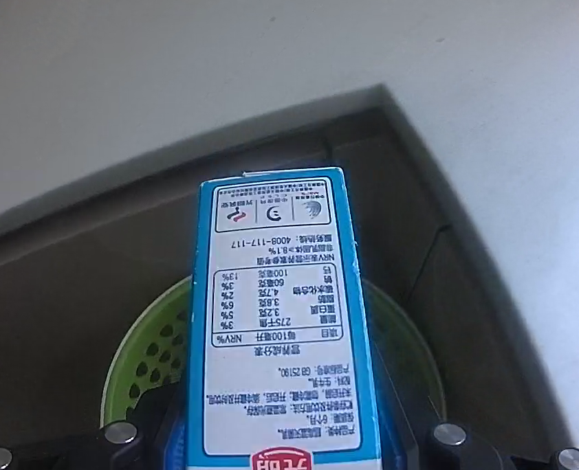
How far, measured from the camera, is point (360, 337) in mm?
87

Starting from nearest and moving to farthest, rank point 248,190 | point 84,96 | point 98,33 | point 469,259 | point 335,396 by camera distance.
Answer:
1. point 335,396
2. point 248,190
3. point 469,259
4. point 84,96
5. point 98,33

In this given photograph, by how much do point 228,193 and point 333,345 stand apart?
0.050 m

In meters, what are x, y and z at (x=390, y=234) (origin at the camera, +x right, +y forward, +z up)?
(0.078, 0.324, 0.001)

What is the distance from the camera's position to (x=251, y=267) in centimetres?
9.9

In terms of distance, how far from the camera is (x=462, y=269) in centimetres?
21.9

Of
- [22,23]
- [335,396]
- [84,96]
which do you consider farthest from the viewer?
[22,23]

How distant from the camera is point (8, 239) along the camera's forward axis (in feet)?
0.820

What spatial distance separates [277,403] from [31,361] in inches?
16.58

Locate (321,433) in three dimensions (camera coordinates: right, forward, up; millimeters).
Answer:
(6, 77, -39)

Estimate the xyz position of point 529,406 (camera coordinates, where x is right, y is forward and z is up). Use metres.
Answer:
(0.116, 0.169, -0.082)

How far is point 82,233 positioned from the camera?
0.869ft

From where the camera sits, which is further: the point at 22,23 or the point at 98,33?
the point at 22,23

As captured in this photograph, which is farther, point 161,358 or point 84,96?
point 161,358

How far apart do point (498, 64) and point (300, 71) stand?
4.96 inches

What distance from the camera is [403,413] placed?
0.263ft

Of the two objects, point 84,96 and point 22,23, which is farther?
point 22,23

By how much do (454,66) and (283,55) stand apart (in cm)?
10.4

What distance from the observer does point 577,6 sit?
0.877 ft

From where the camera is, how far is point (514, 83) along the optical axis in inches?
8.60

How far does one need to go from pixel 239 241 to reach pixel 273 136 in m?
0.141

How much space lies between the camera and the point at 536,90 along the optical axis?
21.5 centimetres

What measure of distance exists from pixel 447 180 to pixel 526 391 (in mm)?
108
